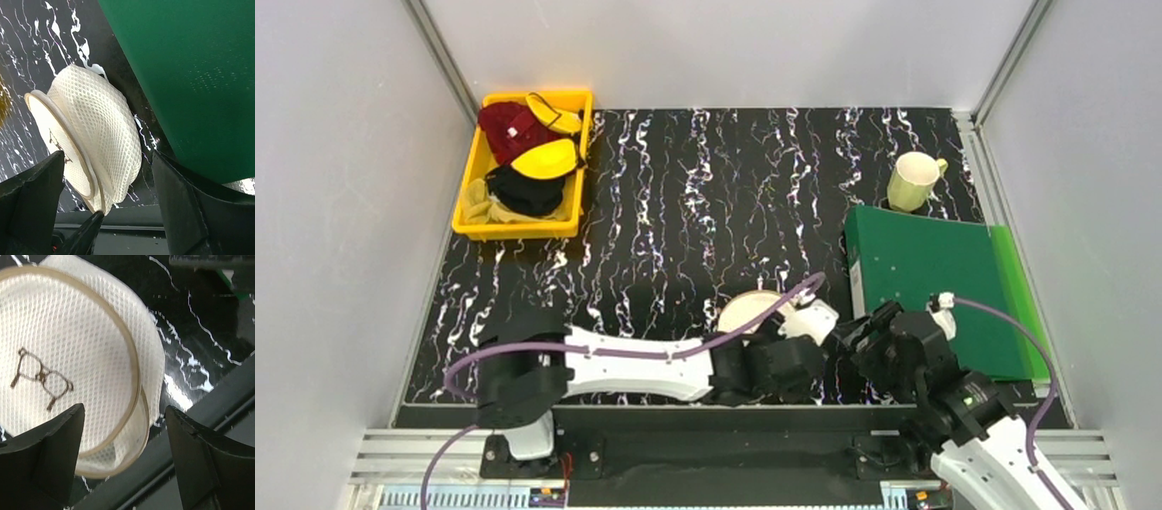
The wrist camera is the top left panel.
For the fingertips to be even with the laundry bag at x=102, y=128, the arm must advance 7 cm.
